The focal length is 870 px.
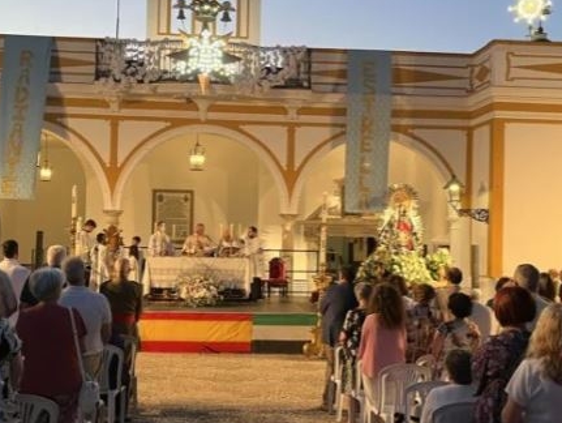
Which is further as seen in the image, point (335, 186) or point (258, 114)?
point (335, 186)

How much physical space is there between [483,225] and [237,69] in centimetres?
602

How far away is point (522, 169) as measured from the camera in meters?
18.0

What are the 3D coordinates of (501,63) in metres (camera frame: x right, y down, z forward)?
(4.48, -3.01, 17.91)

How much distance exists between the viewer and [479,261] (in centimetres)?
1833

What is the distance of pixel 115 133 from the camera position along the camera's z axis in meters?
18.1

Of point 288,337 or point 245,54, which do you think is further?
point 245,54

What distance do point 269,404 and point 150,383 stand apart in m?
2.00

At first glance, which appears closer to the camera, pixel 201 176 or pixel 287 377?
pixel 287 377

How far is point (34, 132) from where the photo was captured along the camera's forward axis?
17.6 m

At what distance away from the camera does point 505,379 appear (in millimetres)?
4329

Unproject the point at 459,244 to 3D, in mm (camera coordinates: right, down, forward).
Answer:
(3861, 720, 19007)

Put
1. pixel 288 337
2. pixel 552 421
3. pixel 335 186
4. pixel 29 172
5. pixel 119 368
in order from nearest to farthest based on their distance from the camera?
pixel 552 421 < pixel 119 368 < pixel 288 337 < pixel 29 172 < pixel 335 186

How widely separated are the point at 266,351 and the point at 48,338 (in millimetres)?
9615

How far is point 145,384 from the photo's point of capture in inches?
420

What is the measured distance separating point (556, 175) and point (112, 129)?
9.21 metres

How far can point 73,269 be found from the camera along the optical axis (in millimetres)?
6257

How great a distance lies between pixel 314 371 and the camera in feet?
39.5

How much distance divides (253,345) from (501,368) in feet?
33.8

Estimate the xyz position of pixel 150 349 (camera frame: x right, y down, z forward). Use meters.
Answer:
(-2.12, 2.23, 14.11)

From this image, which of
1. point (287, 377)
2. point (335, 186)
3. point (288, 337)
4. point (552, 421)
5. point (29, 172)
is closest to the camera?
point (552, 421)

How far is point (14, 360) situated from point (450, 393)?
7.98ft

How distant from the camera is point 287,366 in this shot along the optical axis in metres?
12.6
